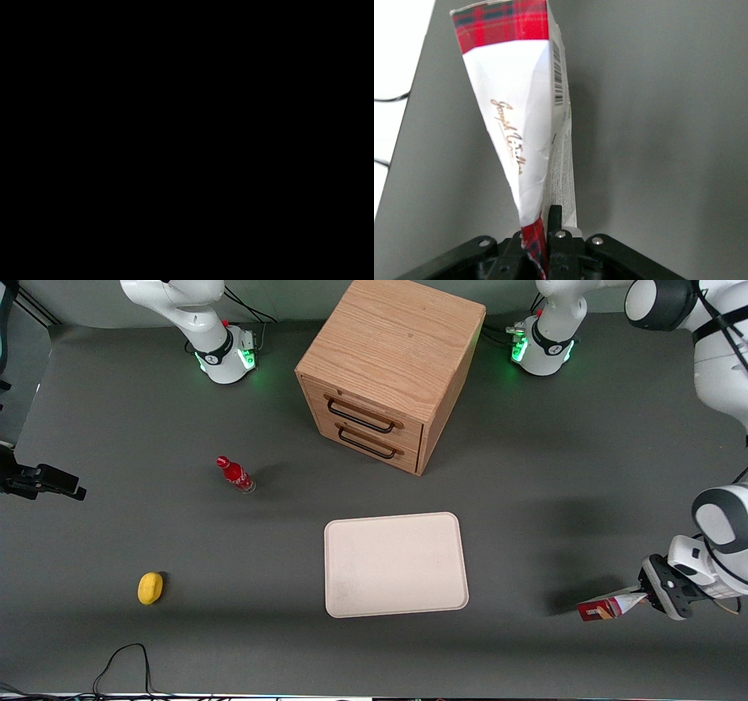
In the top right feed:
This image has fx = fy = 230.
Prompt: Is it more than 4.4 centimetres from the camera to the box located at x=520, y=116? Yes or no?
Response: Yes.

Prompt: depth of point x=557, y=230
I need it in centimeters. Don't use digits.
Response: Twelve centimetres.

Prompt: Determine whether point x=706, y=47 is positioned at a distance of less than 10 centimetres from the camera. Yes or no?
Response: No.

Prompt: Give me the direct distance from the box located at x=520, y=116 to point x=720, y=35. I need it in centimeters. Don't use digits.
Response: Thirty-one centimetres.

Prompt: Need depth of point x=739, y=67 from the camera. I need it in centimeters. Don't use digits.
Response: Twenty-seven centimetres.

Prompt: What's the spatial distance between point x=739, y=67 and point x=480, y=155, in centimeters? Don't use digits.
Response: Thirty-four centimetres.

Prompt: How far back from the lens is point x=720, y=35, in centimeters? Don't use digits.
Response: Twenty-eight centimetres.

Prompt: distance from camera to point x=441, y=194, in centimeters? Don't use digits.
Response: Thirty centimetres.

